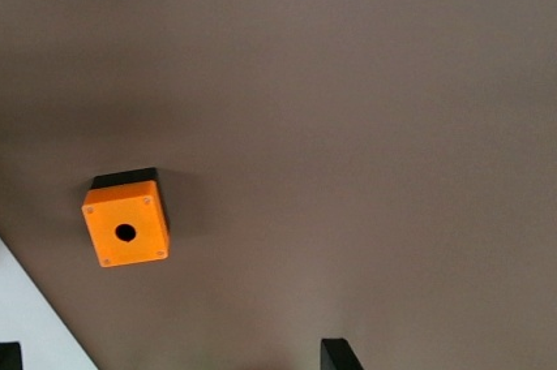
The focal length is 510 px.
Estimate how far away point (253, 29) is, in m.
0.486
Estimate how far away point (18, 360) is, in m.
0.150
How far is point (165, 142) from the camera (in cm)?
53.9
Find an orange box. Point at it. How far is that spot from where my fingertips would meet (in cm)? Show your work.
Where the fingertips would meet: at (171, 348), depth ≈ 16.4 cm
Orange box: at (125, 218), depth ≈ 50.6 cm
Ahead = object depth − fingertip depth = 50.6 − 16.4 = 34.2 cm
Right of the fingertips ≈ -6.8 cm
Down from the fingertips ≈ -0.6 cm
Distance = √(ahead² + right² + down²) = √(34.2² + (-6.8)² + (-0.6)²) = 34.9 cm
